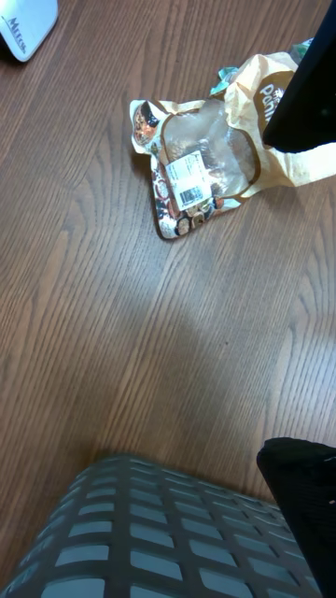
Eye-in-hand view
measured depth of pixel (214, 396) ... 13.5 in.
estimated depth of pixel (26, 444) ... 12.3 in.
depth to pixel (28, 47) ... 13.4 in.
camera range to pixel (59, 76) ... 14.0 in.
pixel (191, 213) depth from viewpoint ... 13.0 in.
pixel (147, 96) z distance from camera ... 14.4 in.
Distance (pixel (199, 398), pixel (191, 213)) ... 8.1 in.
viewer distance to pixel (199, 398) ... 13.4 in.
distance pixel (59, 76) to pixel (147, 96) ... 4.2 in.
